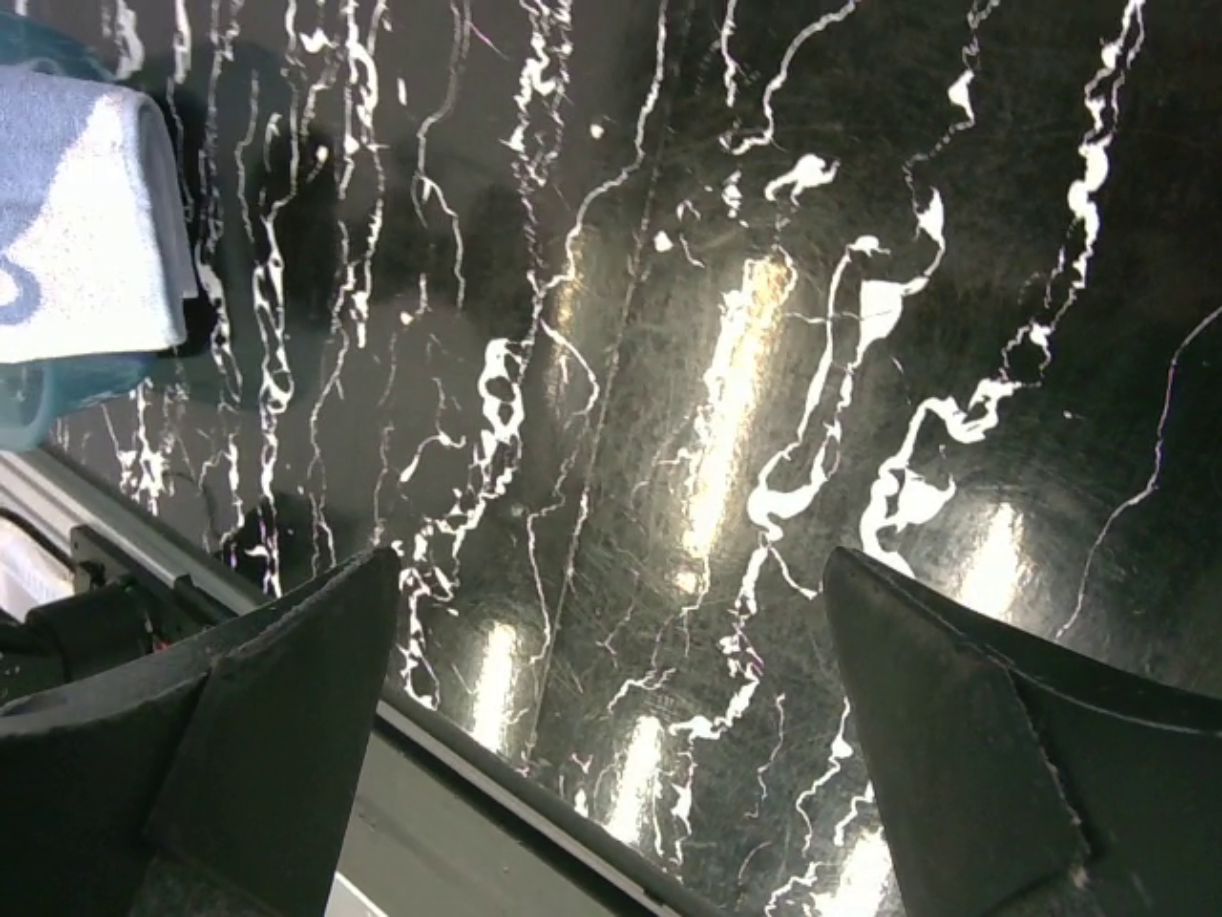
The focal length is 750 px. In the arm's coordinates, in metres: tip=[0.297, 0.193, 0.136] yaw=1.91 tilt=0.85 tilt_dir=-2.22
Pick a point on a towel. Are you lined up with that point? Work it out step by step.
Towel: at (96, 249)
Spot straight below the gripper: (813, 462)
Error right in the image ≈ -0.336 m
Error up in the image ≈ 0.087 m
Image right, in the arm's axes = (cos(yaw), sin(yaw)) = (cos(1.91), sin(1.91)) = (-0.333, 0.943)
Image up, in the arm's axes = (-sin(yaw), cos(yaw)) = (-0.943, -0.333)
Move = error right * image right + error up * image up = -0.336 * (-0.333, 0.943) + 0.087 * (-0.943, -0.333) = (0.030, -0.346) m
New position = tip + move = (0.297, 0.193) + (0.030, -0.346) = (0.327, -0.153) m
Distance to move = sqrt(0.030^2 + (-0.346)^2) = 0.347 m
Lined up (within 0.02 m)? 0.347 >= 0.02, so no
